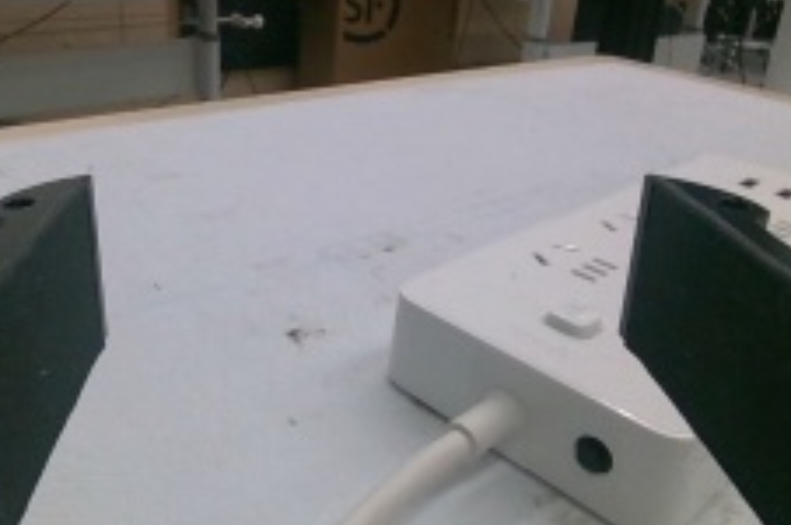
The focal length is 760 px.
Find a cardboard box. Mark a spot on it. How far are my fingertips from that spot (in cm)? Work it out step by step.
Where the fingertips would meet: at (362, 266), depth ~ 11.4 cm
Cardboard box: at (383, 15), depth ~ 274.4 cm
Ahead = object depth - fingertip depth = 274.4 - 11.4 = 263.0 cm
Right of the fingertips ~ 29.7 cm
Down from the fingertips ~ -73.3 cm
Straight-line distance = sqrt(ahead**2 + right**2 + down**2) = sqrt(263.0**2 + 29.7**2 + (-73.3)**2) = 274.6 cm
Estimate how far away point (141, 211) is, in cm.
33.5
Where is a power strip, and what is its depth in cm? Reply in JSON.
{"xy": [512, 313], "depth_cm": 20.5}
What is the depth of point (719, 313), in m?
0.088
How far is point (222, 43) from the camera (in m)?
2.733
